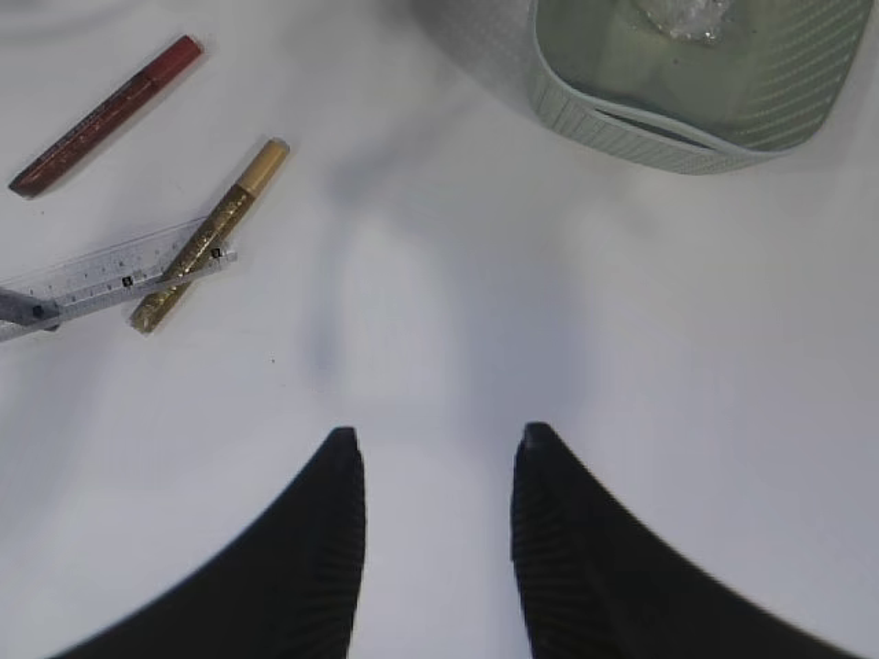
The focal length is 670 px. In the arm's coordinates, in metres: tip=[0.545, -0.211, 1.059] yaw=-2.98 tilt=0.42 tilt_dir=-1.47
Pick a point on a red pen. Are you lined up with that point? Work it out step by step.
Red pen: at (59, 158)
Where the gripper would land: (414, 344)
Error right in the image ≈ -0.199 m
Error up in the image ≈ 0.105 m
Image right, in the arm's axes = (cos(yaw), sin(yaw)) = (cos(-2.98), sin(-2.98)) = (-0.987, -0.161)
Image up, in the arm's axes = (-sin(yaw), cos(yaw)) = (0.161, -0.987)
Move = error right * image right + error up * image up = -0.199 * (-0.987, -0.161) + 0.105 * (0.161, -0.987) = (0.213, -0.072) m
Goal = tip + move = (0.545, -0.211) + (0.213, -0.072) = (0.758, -0.283) m
Length of the move = sqrt(0.213^2 + (-0.072)^2) = 0.225 m
Lined up (within 0.02 m)? 0.225 >= 0.02, so no
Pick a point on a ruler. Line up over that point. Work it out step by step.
Ruler: at (102, 280)
Where the gripper would land: (414, 344)
Error right in the image ≈ -0.175 m
Error up in the image ≈ 0.037 m
Image right, in the arm's axes = (cos(yaw), sin(yaw)) = (cos(-2.98), sin(-2.98)) = (-0.987, -0.161)
Image up, in the arm's axes = (-sin(yaw), cos(yaw)) = (0.161, -0.987)
Move = error right * image right + error up * image up = -0.175 * (-0.987, -0.161) + 0.037 * (0.161, -0.987) = (0.179, -0.008) m
Goal = tip + move = (0.545, -0.211) + (0.179, -0.008) = (0.724, -0.219) m
Length of the move = sqrt(0.179^2 + (-0.008)^2) = 0.179 m
Lined up already (within 0.02 m)? 0.179 >= 0.02, so no
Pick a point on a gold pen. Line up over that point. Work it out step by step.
Gold pen: at (224, 218)
Where the gripper would land: (414, 344)
Error right in the image ≈ -0.106 m
Error up in the image ≈ 0.071 m
Image right, in the arm's axes = (cos(yaw), sin(yaw)) = (cos(-2.98), sin(-2.98)) = (-0.987, -0.161)
Image up, in the arm's axes = (-sin(yaw), cos(yaw)) = (0.161, -0.987)
Move = error right * image right + error up * image up = -0.106 * (-0.987, -0.161) + 0.071 * (0.161, -0.987) = (0.116, -0.053) m
Goal = tip + move = (0.545, -0.211) + (0.116, -0.053) = (0.661, -0.264) m
Length of the move = sqrt(0.116^2 + (-0.053)^2) = 0.128 m
Lined up already (within 0.02 m)? 0.128 >= 0.02, so no
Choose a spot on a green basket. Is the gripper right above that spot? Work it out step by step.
Green basket: at (651, 99)
Where the gripper would land: (414, 344)
Error right in the image ≈ 0.141 m
Error up in the image ≈ 0.144 m
Image right, in the arm's axes = (cos(yaw), sin(yaw)) = (cos(-2.98), sin(-2.98)) = (-0.987, -0.161)
Image up, in the arm's axes = (-sin(yaw), cos(yaw)) = (0.161, -0.987)
Move = error right * image right + error up * image up = 0.141 * (-0.987, -0.161) + 0.144 * (0.161, -0.987) = (-0.116, -0.165) m
Goal = tip + move = (0.545, -0.211) + (-0.116, -0.165) = (0.429, -0.376) m
Length of the move = sqrt((-0.116)^2 + (-0.165)^2) = 0.202 m
Lined up (within 0.02 m)? 0.202 >= 0.02, so no
